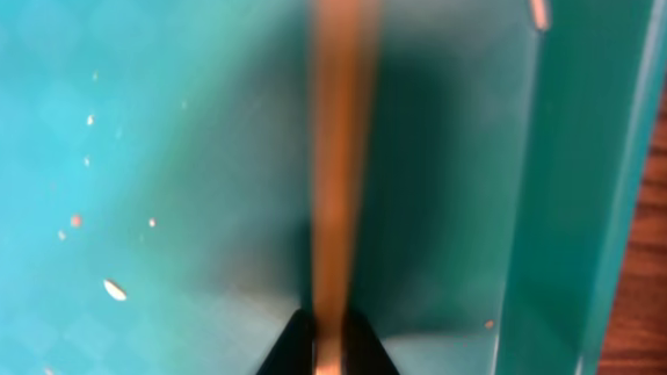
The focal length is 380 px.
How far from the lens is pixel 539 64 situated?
0.242ft

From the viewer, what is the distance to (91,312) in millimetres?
101

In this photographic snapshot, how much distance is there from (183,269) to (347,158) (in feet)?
0.167

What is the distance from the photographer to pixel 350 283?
92mm

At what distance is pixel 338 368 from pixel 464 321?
3.5 cm

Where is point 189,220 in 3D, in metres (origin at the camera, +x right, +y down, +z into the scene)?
(-0.035, 0.008, 0.091)

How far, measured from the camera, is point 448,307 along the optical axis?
9.2 centimetres

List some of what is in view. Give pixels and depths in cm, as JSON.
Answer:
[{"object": "chopstick", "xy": [336, 159], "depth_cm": 8.4}]

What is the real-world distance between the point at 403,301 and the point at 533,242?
0.106ft

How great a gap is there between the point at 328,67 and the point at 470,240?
0.050 m

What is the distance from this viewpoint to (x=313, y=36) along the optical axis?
0.252ft

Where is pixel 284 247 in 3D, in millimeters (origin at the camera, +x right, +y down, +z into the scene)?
(-12, 15, 91)

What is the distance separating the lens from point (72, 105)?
0.279 feet

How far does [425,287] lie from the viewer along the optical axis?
0.091 m

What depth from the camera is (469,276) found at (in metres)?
0.089

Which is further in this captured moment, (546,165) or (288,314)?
(288,314)

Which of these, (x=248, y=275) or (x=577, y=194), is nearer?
(x=577, y=194)
